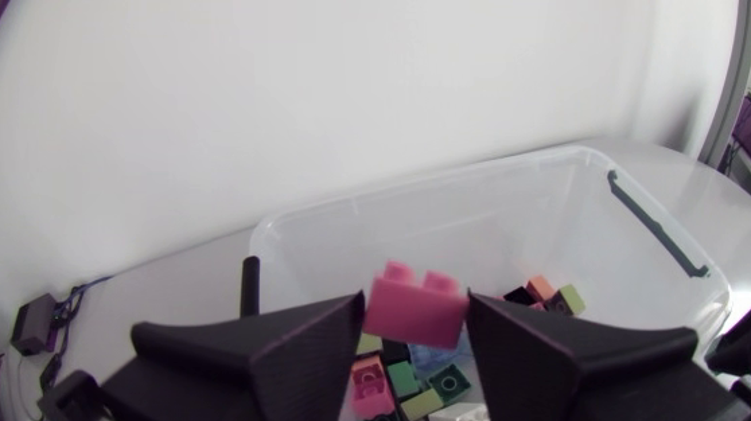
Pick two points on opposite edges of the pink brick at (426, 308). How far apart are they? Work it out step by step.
Actual span ≈ 3.5 cm
Edge pixels: (369, 294), (464, 318)
Span in pixels = √((464 - 369)² + (318 - 294)²) = 98 px
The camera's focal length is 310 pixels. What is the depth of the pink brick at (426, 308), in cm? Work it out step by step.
Distance from the camera = focal length · actual span / span in pixels = 310 · 3.5 / 98 = 11.1 cm
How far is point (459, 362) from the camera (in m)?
0.28
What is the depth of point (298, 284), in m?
0.21
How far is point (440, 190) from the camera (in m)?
0.21
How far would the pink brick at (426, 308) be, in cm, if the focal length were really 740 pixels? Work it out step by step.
Distance from the camera = focal length · actual span / span in pixels = 740 · 3.5 / 98 = 26.4 cm
